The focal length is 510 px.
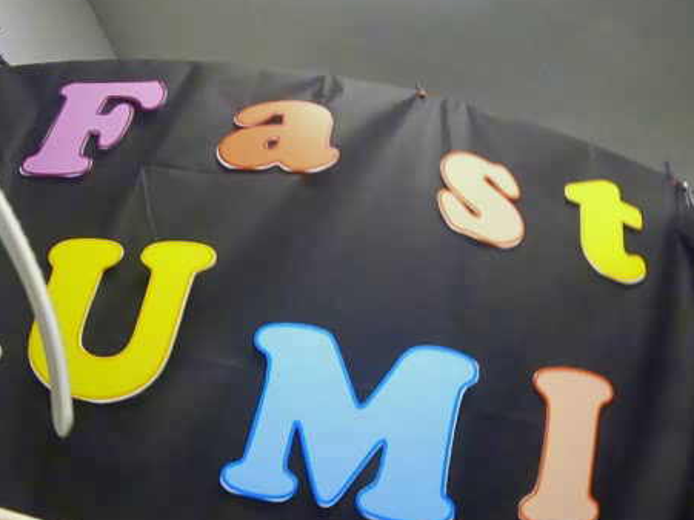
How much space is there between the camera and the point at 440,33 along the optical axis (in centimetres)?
205.1

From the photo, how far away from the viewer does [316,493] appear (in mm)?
574

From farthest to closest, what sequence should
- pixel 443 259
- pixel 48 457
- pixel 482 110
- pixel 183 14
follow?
pixel 183 14 → pixel 482 110 → pixel 443 259 → pixel 48 457

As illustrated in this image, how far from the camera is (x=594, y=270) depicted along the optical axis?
2.678ft

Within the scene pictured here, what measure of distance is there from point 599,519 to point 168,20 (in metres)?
2.717

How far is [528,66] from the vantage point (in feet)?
6.818

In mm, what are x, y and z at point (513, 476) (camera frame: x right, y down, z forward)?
(255, 323, 615)

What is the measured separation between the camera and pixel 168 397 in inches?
24.32

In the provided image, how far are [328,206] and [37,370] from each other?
54.2cm

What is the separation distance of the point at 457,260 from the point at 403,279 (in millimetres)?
103

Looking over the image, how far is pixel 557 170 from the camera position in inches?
37.13

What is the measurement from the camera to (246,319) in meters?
0.696

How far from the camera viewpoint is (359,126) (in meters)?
0.937

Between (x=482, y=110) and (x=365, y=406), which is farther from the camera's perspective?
(x=482, y=110)

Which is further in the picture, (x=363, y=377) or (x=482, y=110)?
(x=482, y=110)

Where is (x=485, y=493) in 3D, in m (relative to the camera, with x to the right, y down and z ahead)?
(0.212, 0.346, 0.599)

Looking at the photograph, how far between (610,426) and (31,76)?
142.9cm

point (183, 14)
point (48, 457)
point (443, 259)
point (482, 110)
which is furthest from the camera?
point (183, 14)

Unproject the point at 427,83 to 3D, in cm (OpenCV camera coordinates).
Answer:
(44.4, -102.2, 234.0)

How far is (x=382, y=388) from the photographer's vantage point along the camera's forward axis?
2.169 ft

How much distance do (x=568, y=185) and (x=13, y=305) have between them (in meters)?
1.031

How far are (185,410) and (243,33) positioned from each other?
2245mm

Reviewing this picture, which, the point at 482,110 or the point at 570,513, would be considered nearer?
the point at 570,513
